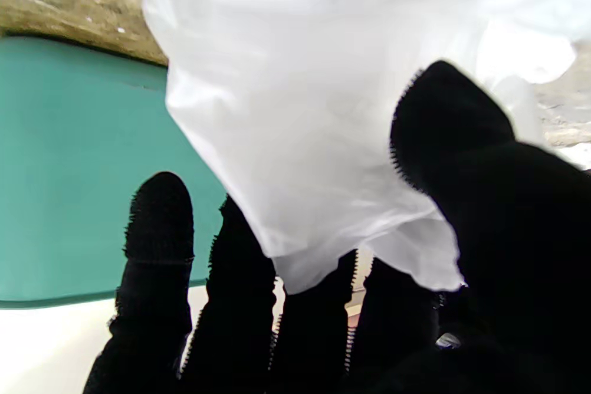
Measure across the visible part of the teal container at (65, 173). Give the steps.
Physical size: about 14.4 cm
Opposite edges: (77, 301), (110, 54)
Size in pixels = sqrt((110 - 77)^2 + (301 - 54)^2) = 249 px
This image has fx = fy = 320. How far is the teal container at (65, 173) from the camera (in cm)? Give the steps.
Depth = focal length * physical size / size in pixels = 320 * 14.4 / 249 = 18.5 cm
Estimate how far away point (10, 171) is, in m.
0.170
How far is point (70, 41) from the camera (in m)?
0.178
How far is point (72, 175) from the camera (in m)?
0.180
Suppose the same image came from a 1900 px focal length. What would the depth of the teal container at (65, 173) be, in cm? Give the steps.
Depth = focal length * physical size / size in pixels = 1900 * 14.4 / 249 = 109.9 cm
